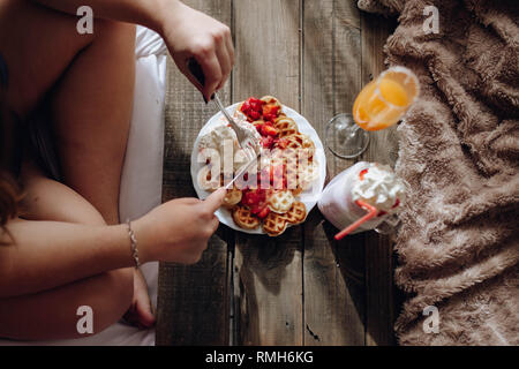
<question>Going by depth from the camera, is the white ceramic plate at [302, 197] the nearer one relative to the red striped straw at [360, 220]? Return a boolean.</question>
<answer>false</answer>
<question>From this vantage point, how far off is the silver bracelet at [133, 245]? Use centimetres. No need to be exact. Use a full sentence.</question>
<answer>The camera is separated from the silver bracelet at [133, 245] by 68 cm.</answer>
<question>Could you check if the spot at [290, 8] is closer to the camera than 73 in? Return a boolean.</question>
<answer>true</answer>
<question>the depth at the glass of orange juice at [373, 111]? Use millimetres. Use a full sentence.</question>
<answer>From the viewpoint of this photo, the glass of orange juice at [373, 111] is 751 mm away.</answer>
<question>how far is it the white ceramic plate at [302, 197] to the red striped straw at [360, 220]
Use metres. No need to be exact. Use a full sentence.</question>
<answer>The segment joining the white ceramic plate at [302, 197] and the red striped straw at [360, 220] has a length of 0.16 m.</answer>
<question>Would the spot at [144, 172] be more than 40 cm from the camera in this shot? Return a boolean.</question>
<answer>true</answer>
